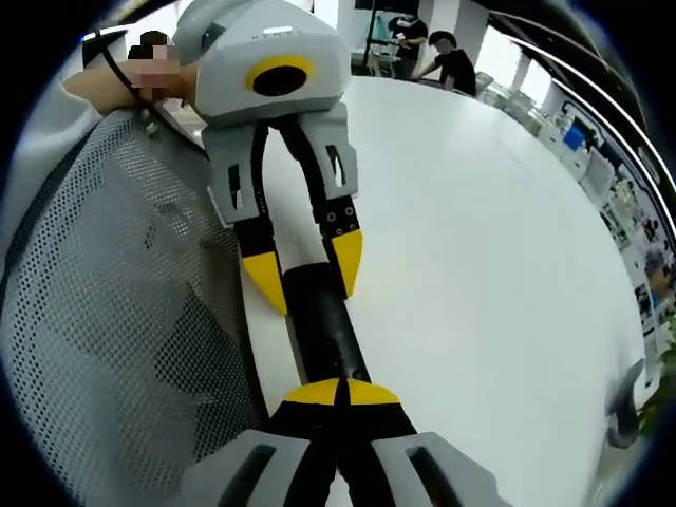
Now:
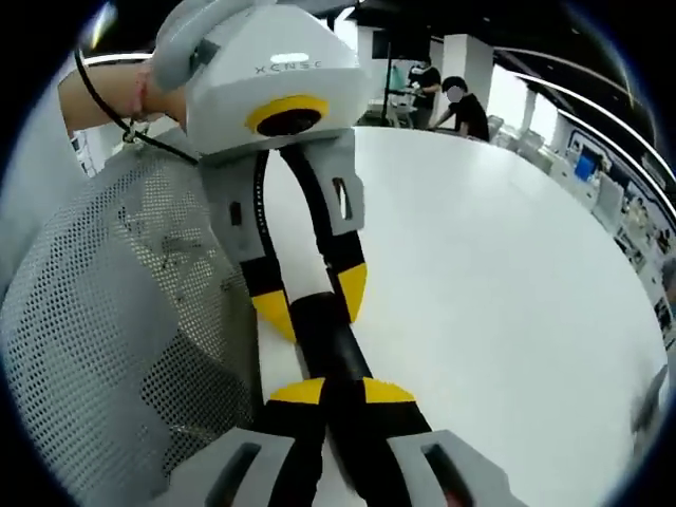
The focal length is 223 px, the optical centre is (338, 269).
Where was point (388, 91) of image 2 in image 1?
[370, 41]
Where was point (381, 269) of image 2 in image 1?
[374, 232]
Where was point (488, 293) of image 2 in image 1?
[477, 258]
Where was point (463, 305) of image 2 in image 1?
[454, 270]
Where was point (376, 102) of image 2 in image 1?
[357, 51]
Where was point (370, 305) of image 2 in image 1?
[365, 271]
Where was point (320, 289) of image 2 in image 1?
[314, 256]
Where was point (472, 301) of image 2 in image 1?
[463, 266]
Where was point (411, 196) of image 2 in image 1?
[400, 153]
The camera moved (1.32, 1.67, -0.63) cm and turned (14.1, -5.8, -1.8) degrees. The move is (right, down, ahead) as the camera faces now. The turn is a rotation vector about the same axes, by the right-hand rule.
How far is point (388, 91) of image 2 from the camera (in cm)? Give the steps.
Match in image 1: (370, 41)
Lens distortion: too large to triangulate
Depth ≈ 127.2 cm
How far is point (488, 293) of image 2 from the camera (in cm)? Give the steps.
Match in image 1: (477, 258)
Lens distortion: too large to triangulate
Depth ≈ 18.4 cm
